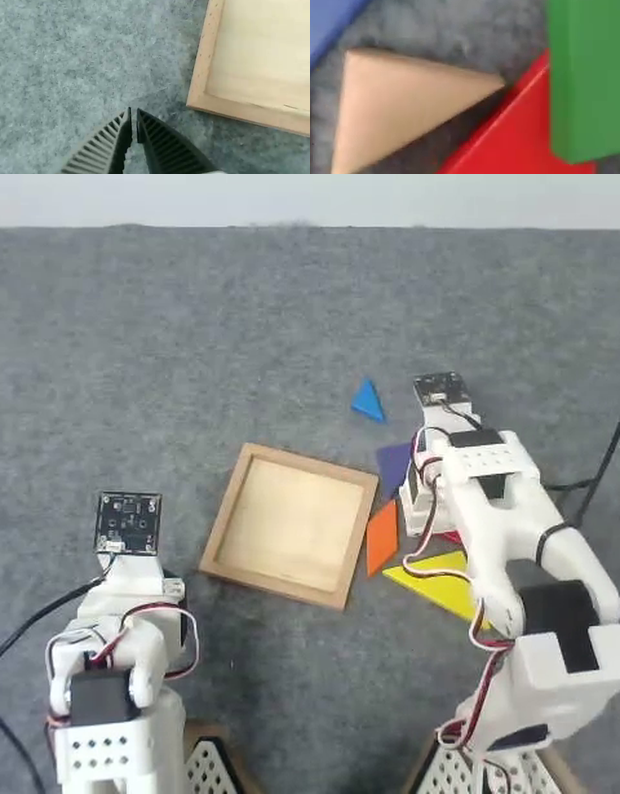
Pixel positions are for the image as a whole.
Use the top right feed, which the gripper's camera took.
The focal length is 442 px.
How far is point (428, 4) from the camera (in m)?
0.10
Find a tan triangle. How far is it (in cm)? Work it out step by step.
Pixel: (393, 104)
Endpoints: (368, 50), (419, 137)
Span in pixels = sqrt((419 - 368)^2 + (137 - 50)^2) = 101 px
Actual span ≈ 2.2 cm
Depth = focal length * actual span / span in pixels = 442 * 2.2 / 101 = 9.6 cm
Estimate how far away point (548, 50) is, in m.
0.09
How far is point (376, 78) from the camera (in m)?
0.09
